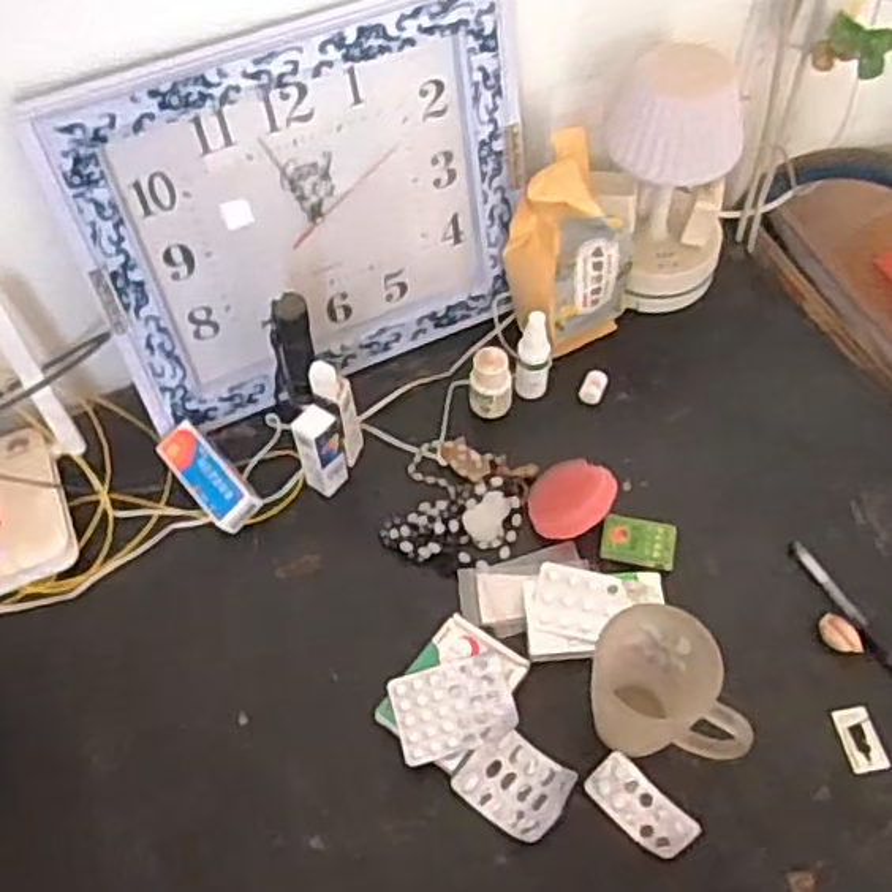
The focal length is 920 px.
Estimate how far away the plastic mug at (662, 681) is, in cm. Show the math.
Endpoints: (593, 725), (751, 725)
True size: about 10.9 cm
Apparent size = 751 - 593 = 158 px
Depth = focal length * true size / apparent size = 920 * 10.9 / 158 = 63.5 cm
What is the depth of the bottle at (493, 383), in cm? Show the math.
Endpoints: (490, 345), (490, 420)
True size: about 6.7 cm
Apparent size = 420 - 345 = 75 px
Depth = focal length * true size / apparent size = 920 * 6.7 / 75 = 82.2 cm
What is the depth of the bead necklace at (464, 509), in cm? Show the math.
Endpoints: (407, 471), (525, 514)
True size: about 10.7 cm
Apparent size = sqrt((525 - 407)^2 + (514 - 471)^2) = 126 px
Depth = focal length * true size / apparent size = 920 * 10.7 / 126 = 78.1 cm
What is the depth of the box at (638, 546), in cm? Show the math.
Endpoints: (600, 536), (676, 549)
True size: about 6.3 cm
Apparent size = sqrt((676 - 600)^2 + (549 - 536)^2) = 77 px
Depth = focal length * true size / apparent size = 920 * 6.3 / 77 = 75.3 cm
